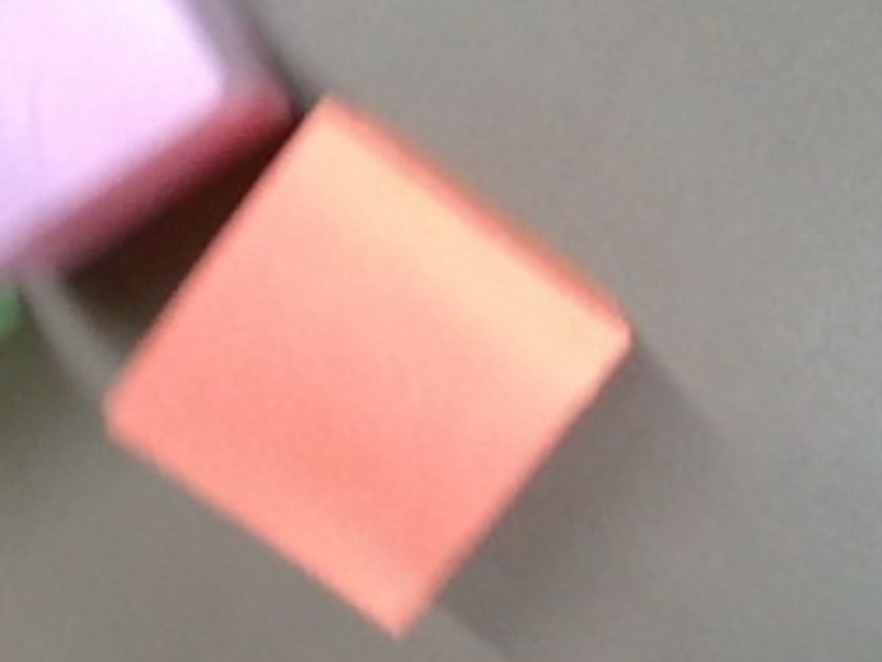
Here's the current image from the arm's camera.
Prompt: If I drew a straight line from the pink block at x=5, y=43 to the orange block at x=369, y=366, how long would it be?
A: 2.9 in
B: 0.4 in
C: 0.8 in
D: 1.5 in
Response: A: 2.9 in

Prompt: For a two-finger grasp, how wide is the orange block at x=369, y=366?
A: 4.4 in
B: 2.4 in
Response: B: 2.4 in

